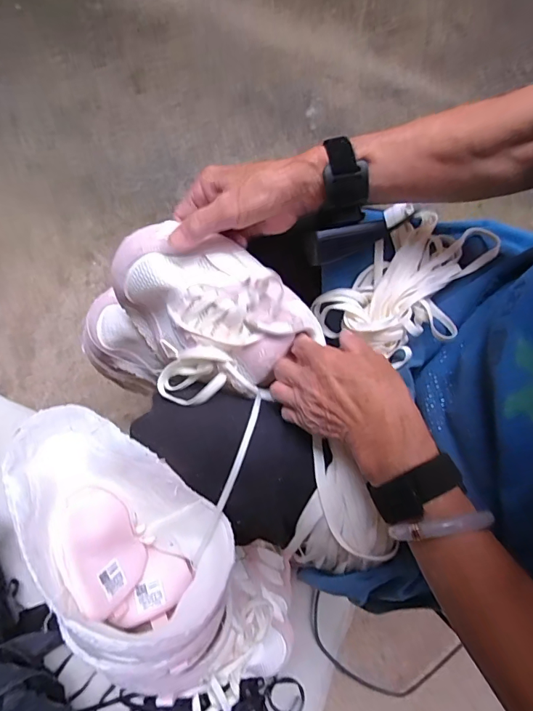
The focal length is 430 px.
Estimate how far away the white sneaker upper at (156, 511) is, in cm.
35.0
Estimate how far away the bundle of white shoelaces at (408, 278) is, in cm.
43.1
